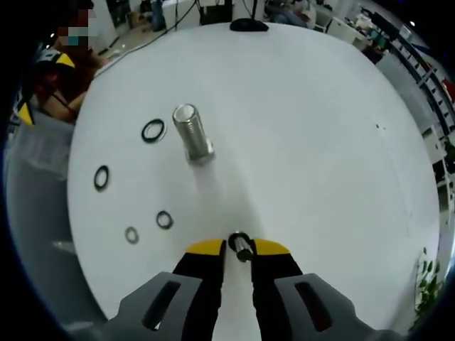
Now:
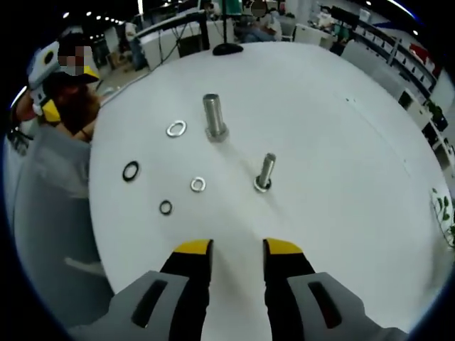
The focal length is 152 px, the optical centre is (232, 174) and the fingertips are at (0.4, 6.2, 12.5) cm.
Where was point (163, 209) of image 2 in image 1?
[129, 234]
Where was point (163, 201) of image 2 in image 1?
[129, 227]
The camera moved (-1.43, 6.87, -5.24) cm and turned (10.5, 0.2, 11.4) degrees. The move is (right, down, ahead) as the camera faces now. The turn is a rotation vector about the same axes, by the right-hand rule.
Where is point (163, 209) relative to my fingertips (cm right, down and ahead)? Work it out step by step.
Match in image 1: (129, 234)
Lens distortion: too large to triangulate
Estimated depth: about 16.5 cm
Right of the camera: about -8.3 cm
Down from the camera: about 4.2 cm
Offset = (right, down, depth) - fingertips = (-8.3, 4.2, 16.5) - (0.4, 6.2, 12.5) = (-8.7, -2.0, 4.0) cm
Between the fingers? no
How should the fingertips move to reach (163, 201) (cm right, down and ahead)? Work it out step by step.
Match in image 1: (129, 227)
Lens distortion: too large to triangulate
Estimated depth: about 17.0 cm
Right of the camera: about -8.4 cm
Down from the camera: about 3.4 cm
Offset = (right, down, depth) - fingertips = (-8.4, 3.4, 17.0) - (0.4, 6.2, 12.5) = (-8.8, -2.8, 4.5) cm
Between the fingers? no
